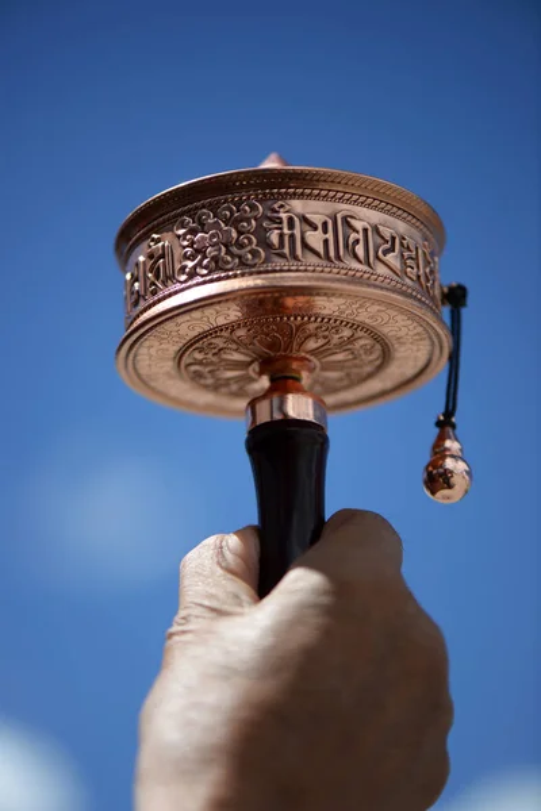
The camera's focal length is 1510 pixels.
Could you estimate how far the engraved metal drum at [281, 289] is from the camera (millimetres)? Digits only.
397
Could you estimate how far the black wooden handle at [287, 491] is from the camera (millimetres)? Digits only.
415
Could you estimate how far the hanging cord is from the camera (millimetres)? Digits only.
464
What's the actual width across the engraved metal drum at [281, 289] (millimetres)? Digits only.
86
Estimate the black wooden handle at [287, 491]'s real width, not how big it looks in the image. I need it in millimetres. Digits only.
19
